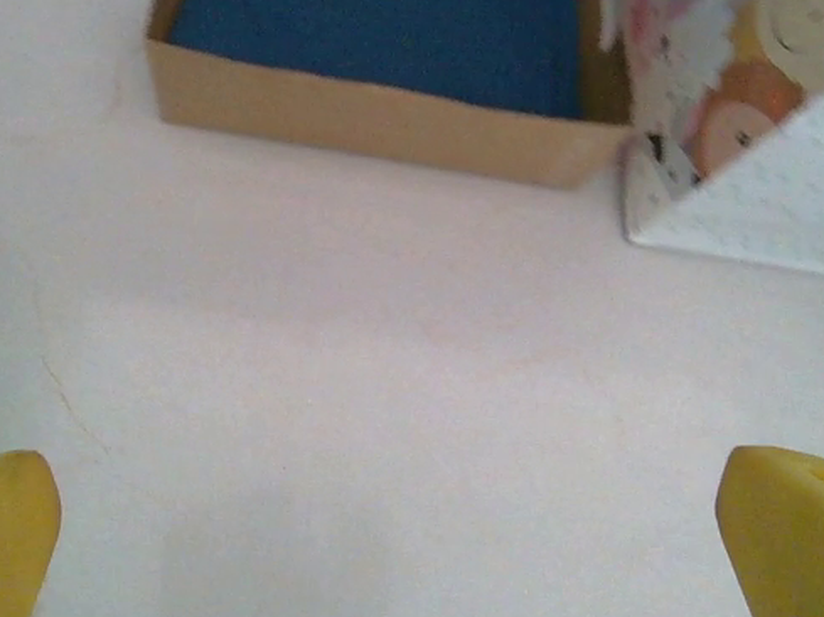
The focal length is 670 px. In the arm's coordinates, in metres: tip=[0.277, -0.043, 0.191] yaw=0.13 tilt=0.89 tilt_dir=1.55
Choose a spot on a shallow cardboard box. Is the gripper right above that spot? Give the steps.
Shallow cardboard box: pixel (374, 113)
Where the gripper would land: (302, 519)
Offset right in the picture ≈ 0.022 m
Offset up in the picture ≈ 0.158 m
Picture right, in the arm's axes = (cos(yaw), sin(yaw)) = (cos(0.13), sin(0.13)) = (0.992, 0.130)
Picture up, in the arm's axes = (-sin(yaw), cos(yaw)) = (-0.130, 0.992)
Move = offset right * picture right + offset up * picture up = 0.022 * (0.992, 0.130) + 0.158 * (-0.130, 0.992) = (0.001, 0.160) m
Target = tip + move = (0.277, -0.043) + (0.001, 0.160) = (0.278, 0.117) m
Distance to move = sqrt(0.001^2 + 0.160^2) = 0.160 m
Lined up (within 0.02 m)? 0.160 >= 0.02, so no
